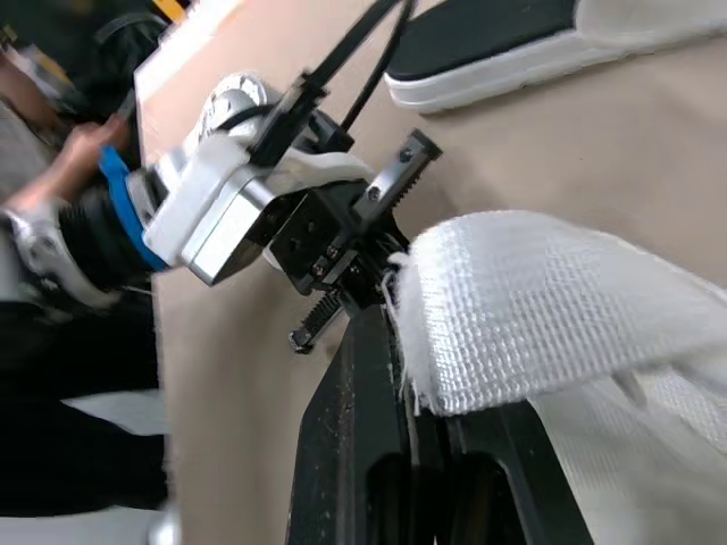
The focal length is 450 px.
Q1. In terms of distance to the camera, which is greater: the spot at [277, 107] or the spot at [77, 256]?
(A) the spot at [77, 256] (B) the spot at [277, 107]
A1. A

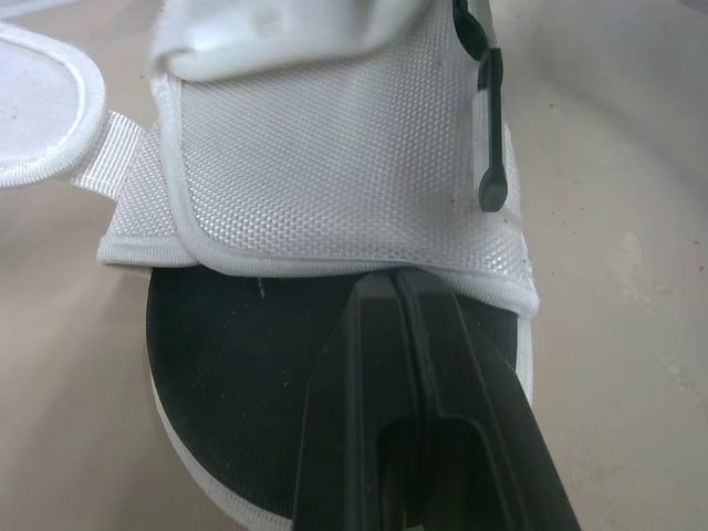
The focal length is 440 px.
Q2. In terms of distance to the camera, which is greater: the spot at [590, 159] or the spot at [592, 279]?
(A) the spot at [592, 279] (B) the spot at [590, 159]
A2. B

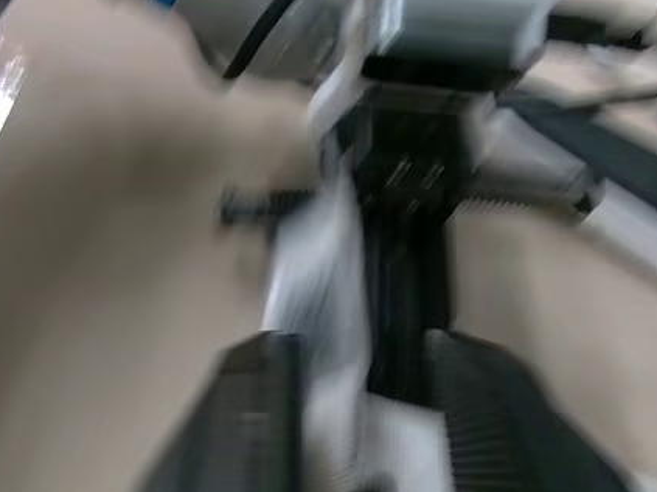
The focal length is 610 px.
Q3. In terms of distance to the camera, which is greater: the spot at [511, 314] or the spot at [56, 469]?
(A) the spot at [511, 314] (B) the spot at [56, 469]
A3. A

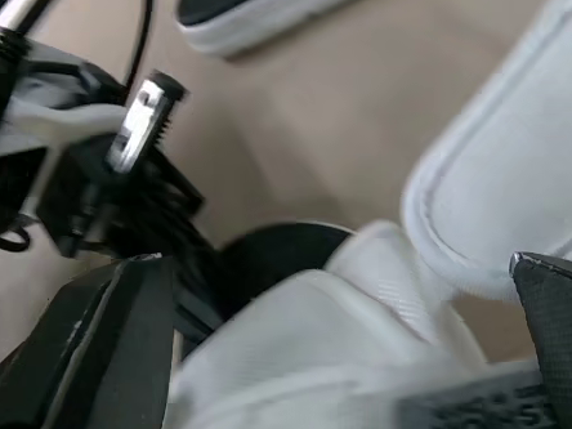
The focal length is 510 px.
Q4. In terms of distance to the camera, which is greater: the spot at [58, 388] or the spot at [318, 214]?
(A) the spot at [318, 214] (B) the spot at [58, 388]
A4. A

